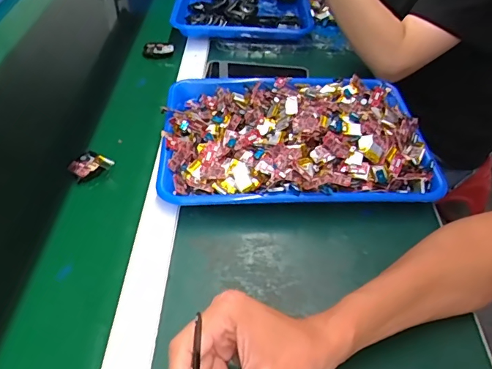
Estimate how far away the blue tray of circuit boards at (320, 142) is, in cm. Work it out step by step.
Endpoints: (157, 174), (443, 174)
Physical size ≈ 36.8 cm
Size in the image = 443 − 157 = 286 px
Focal length ≈ 450 px
Distance from the camera = focal length × physical size / size in the image = 450 × 36.8 / 286 = 57.9 cm
